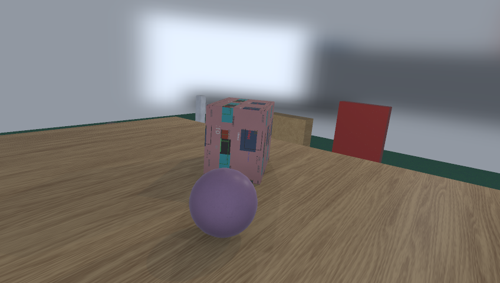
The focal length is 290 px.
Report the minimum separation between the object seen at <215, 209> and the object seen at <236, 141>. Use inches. about 3.5 in
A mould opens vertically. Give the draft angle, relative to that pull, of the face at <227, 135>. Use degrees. about 0°
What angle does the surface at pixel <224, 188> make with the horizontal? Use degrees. about 43°
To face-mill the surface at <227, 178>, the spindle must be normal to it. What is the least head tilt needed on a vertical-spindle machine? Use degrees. about 24°
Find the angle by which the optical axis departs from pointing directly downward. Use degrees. about 76°
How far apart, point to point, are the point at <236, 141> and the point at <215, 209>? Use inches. about 5.7 in
